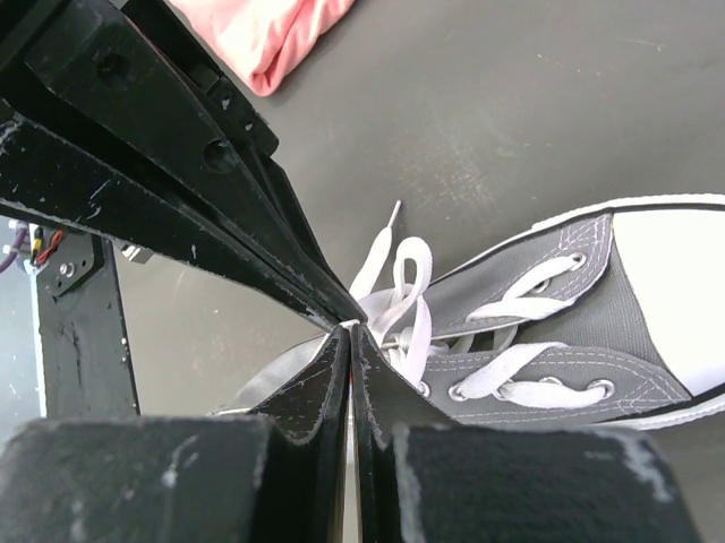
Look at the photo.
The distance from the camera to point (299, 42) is 30.8 cm.
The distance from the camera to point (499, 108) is 24.2 cm.
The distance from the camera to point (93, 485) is 3.1 cm.
